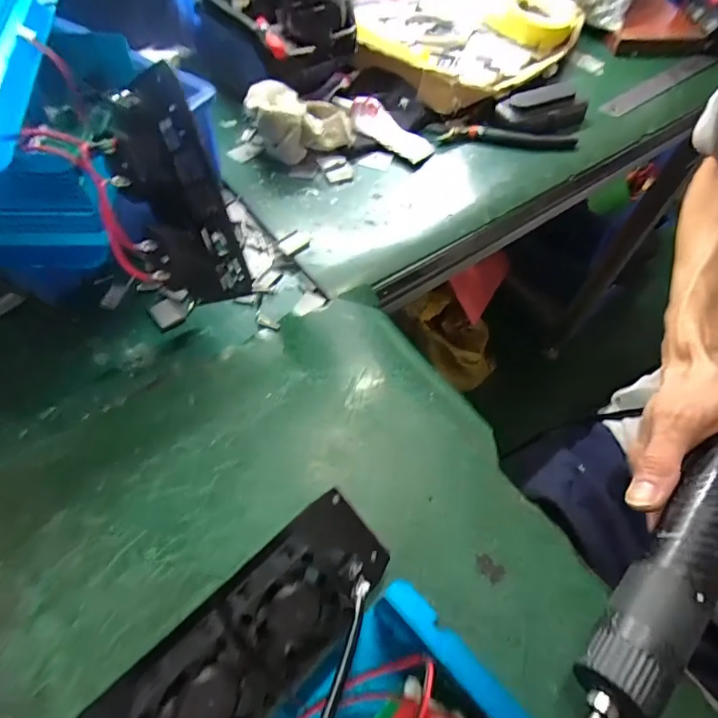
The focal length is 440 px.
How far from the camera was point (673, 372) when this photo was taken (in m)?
0.298

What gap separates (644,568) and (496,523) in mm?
72

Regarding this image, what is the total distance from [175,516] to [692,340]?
342 millimetres

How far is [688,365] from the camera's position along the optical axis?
0.970 ft

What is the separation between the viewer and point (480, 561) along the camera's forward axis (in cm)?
24.4

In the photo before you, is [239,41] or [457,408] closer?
[457,408]

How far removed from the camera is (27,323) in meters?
0.305

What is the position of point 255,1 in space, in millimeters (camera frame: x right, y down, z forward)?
(-105, -364, 453)

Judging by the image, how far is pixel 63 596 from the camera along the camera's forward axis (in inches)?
8.70

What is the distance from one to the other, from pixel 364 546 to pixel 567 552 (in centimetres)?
11.9

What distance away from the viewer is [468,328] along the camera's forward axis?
1072 millimetres

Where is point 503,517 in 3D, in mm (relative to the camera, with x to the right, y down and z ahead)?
(84, 93, 260)

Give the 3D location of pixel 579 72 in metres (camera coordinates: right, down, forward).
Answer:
(0.264, -0.343, 0.532)

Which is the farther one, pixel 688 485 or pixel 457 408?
pixel 457 408

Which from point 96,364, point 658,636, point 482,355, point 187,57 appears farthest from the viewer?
point 482,355

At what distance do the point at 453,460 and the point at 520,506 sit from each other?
0.046m

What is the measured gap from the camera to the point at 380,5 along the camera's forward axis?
20.91 inches

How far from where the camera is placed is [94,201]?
237mm

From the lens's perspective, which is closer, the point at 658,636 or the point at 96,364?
the point at 658,636

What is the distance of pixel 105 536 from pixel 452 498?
0.194m

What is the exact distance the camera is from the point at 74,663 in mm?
205

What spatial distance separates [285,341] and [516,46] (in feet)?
1.528

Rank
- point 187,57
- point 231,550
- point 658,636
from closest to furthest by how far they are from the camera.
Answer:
point 658,636, point 231,550, point 187,57
